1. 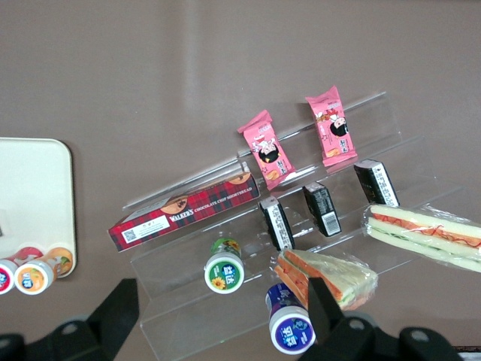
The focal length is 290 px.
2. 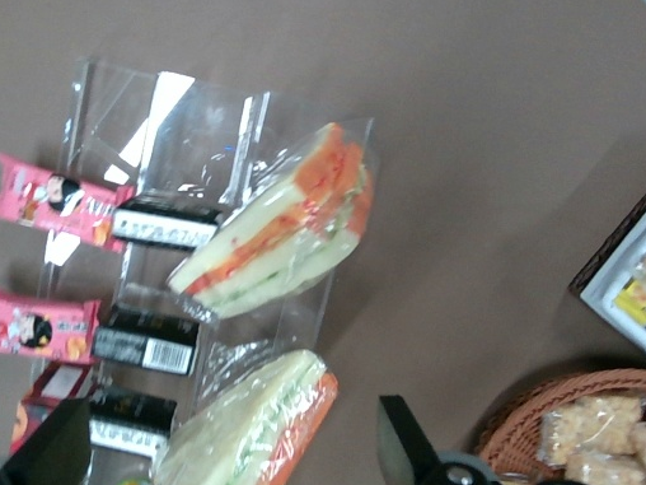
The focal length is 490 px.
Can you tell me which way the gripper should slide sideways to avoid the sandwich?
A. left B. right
B. right
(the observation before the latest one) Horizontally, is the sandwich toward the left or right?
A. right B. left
A. right
